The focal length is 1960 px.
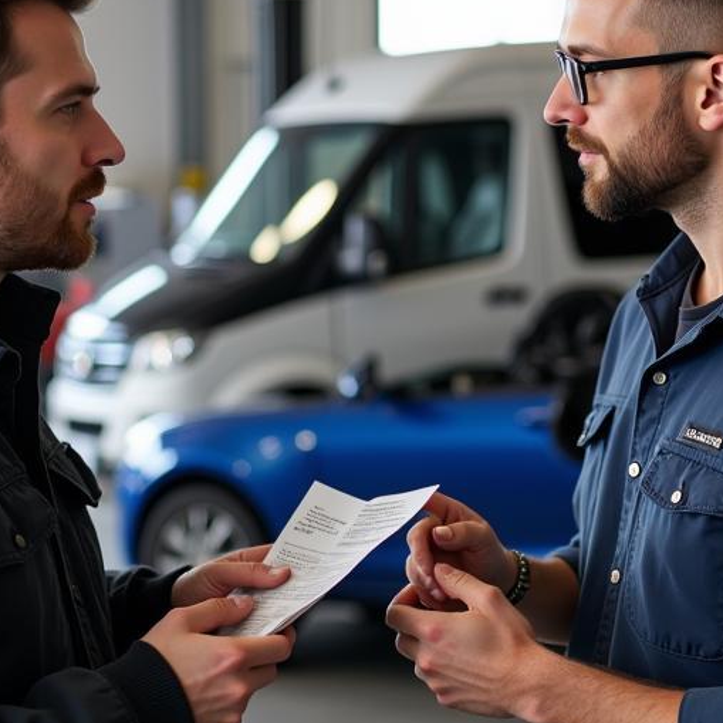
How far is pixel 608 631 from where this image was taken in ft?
7.35

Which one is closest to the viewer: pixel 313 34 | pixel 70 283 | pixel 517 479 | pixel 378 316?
pixel 517 479

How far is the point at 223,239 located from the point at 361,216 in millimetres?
932

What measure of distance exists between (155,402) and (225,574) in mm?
7279

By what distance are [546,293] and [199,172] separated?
676 centimetres

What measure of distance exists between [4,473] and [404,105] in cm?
822

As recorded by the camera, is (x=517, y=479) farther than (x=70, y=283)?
No

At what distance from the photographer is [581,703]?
207cm

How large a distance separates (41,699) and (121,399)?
25.6ft

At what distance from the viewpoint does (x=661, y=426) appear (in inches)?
87.6

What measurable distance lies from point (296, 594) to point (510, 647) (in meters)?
0.24

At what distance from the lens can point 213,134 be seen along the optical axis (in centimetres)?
1707

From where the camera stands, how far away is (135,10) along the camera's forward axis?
16714 mm

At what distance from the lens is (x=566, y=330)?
381 inches

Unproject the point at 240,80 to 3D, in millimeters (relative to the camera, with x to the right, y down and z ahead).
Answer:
(-1060, -2469, 17160)

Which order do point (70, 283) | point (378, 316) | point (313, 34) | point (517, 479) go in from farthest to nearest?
point (313, 34), point (70, 283), point (378, 316), point (517, 479)

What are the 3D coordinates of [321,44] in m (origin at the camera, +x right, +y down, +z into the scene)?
(-0.36, -2.86, 17.68)

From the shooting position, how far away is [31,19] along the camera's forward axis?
205 centimetres

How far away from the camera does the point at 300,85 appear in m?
11.5

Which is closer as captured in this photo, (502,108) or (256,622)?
(256,622)

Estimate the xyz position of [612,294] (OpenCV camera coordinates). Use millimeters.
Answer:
(1278, -340, 9993)

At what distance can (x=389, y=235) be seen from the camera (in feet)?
33.0

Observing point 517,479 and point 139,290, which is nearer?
point 517,479
